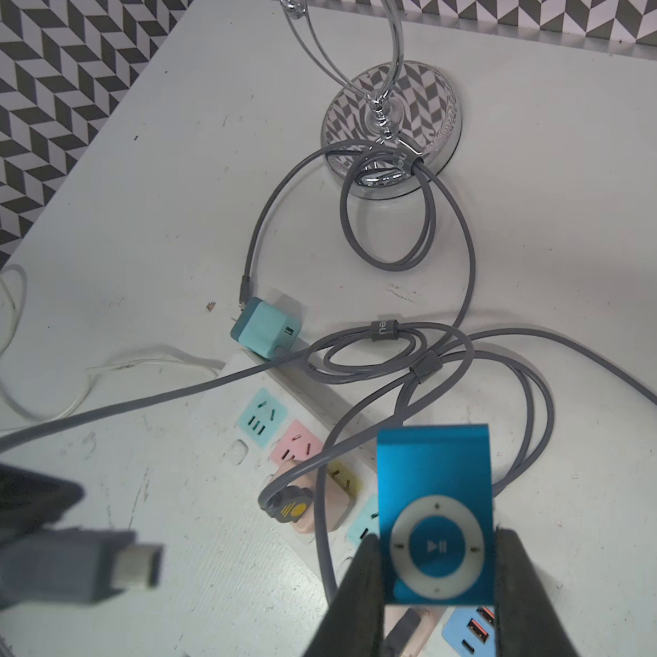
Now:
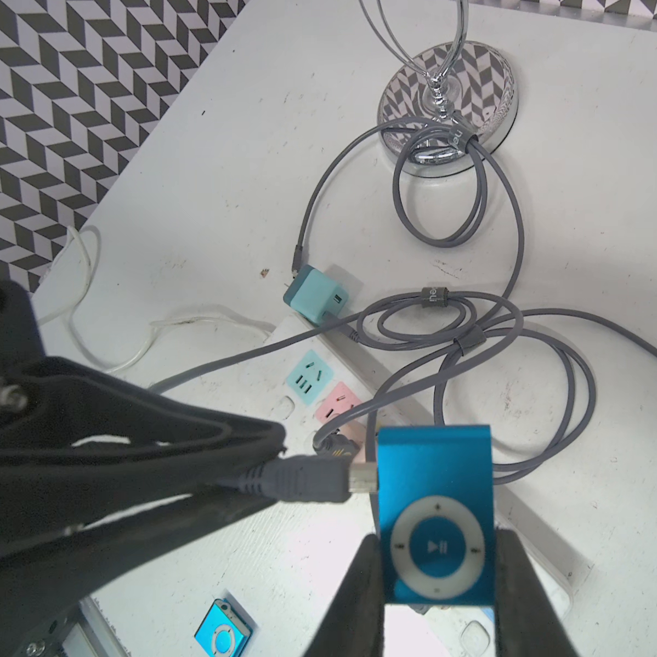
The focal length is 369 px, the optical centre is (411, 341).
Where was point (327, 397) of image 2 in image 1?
[282, 438]
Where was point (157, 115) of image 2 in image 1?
[85, 141]
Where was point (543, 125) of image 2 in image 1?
[487, 143]
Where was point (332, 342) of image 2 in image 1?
[286, 376]
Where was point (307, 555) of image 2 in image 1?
[272, 608]
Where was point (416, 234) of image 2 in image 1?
[367, 258]
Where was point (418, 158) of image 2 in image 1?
[365, 181]
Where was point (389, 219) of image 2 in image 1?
[338, 244]
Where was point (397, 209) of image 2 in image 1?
[346, 234]
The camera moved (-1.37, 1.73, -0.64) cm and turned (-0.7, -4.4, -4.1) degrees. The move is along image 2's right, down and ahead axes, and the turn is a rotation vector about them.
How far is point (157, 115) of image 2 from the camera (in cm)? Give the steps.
Same point in image 1: (85, 141)
Lens distortion: small, but non-square pixels can throw off triangulation
Depth ~ 54.5 cm
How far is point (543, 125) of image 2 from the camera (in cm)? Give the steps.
Same point in image 1: (487, 143)
Lens distortion: small, but non-square pixels can throw off triangulation
Depth ~ 35.9 cm
